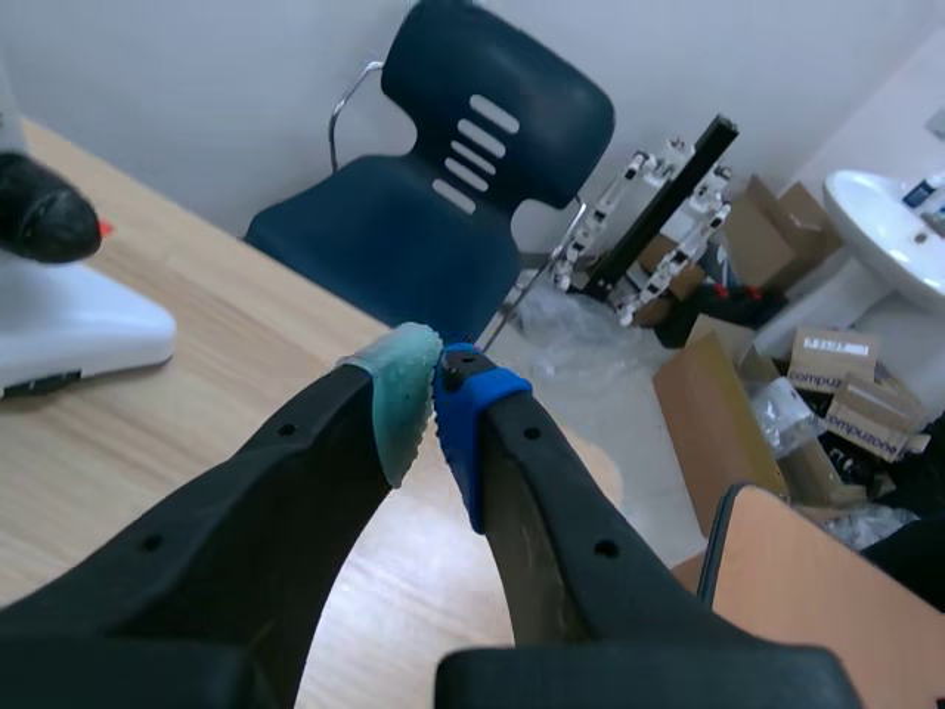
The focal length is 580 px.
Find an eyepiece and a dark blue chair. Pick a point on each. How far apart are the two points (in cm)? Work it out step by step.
Eyepiece: at (46, 207), depth ≈ 31.7 cm
Dark blue chair: at (443, 163), depth ≈ 125.6 cm
Offset in the image plane ≈ 36.6 cm
Depth offset = 125.6 - 31.7 = 93.9 cm
Straight-line distance = √(offset in the image plane² + depth offset²) = √(36.6² + 93.9²) = 100.8 cm
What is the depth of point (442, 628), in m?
0.41
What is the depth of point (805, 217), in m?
1.86
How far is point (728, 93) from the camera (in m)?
1.57
